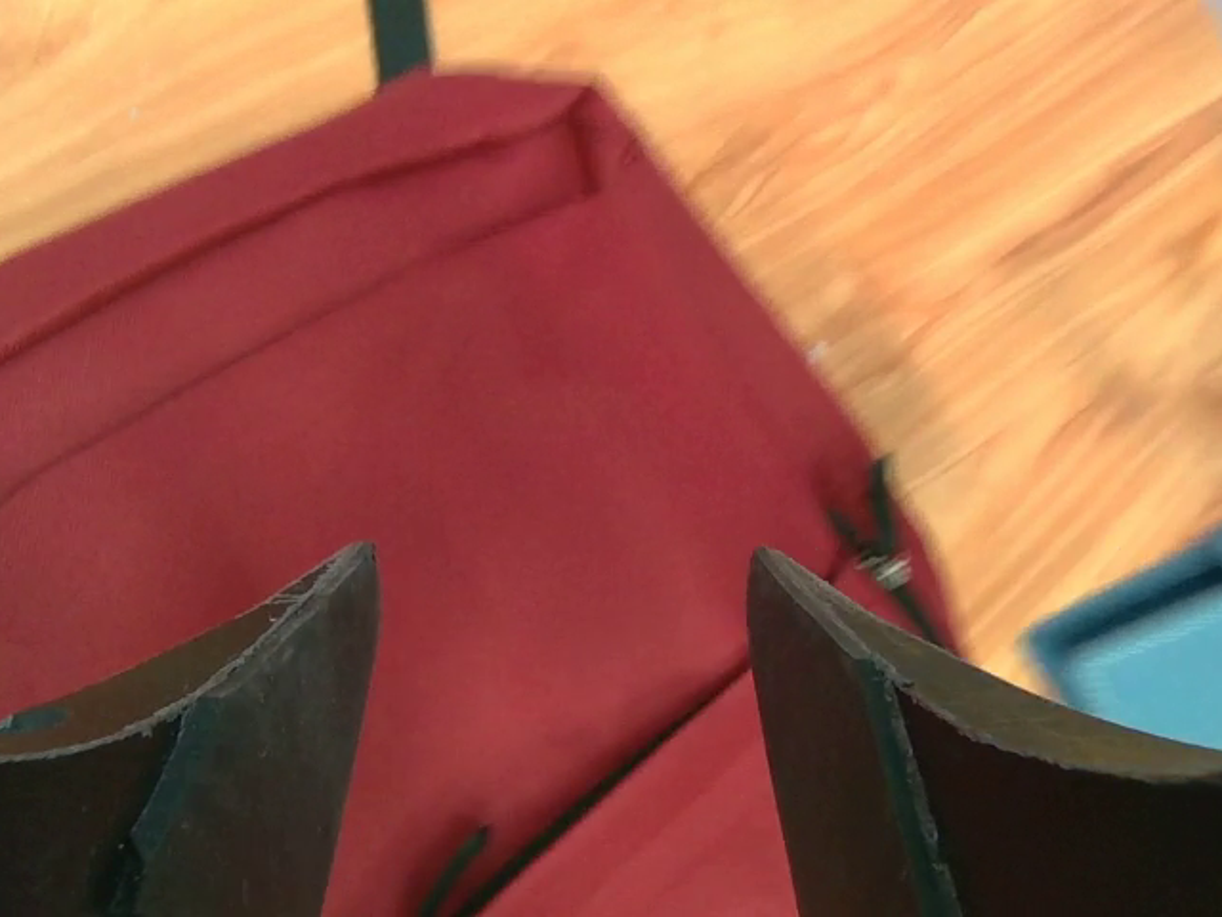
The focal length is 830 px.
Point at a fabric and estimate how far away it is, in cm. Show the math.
Location: (411, 342)
Edges: (116, 215), (500, 865)
Apparent size = √((500 - 116)² + (865 - 215)²) = 755 px
Actual size ≈ 20.1 cm
Distance from the camera = focal length · actual size / apparent size = 830 · 20.1 / 755 = 22.1 cm
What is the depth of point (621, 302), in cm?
26.2
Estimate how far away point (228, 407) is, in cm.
20.9
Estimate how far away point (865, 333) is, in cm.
39.9
